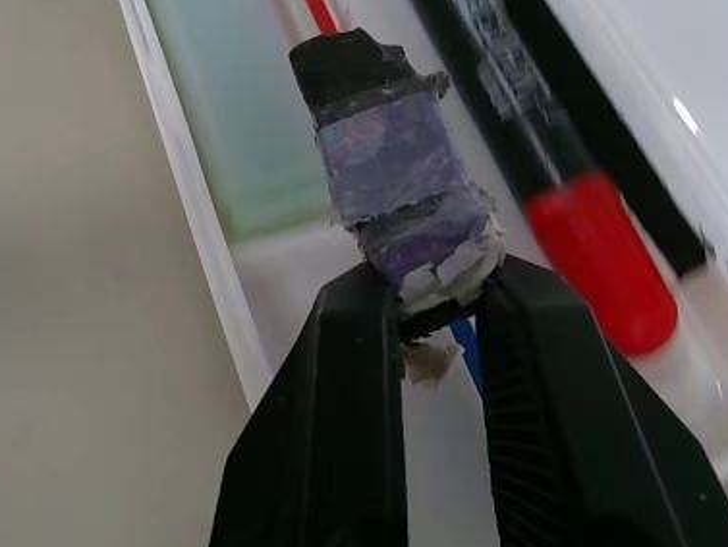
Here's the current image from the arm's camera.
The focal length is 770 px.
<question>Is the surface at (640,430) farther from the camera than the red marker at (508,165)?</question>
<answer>No</answer>
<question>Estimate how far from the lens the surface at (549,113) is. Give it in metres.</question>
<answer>The surface at (549,113) sits about 0.142 m away.</answer>
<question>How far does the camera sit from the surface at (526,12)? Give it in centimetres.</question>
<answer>The depth is 15.4 cm.</answer>
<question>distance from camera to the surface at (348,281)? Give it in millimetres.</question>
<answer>92 mm.</answer>
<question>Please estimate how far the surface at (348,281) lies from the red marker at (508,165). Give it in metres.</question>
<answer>Looks like 0.064 m.</answer>
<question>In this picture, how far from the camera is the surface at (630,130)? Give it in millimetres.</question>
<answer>The surface at (630,130) sits about 143 mm away.</answer>
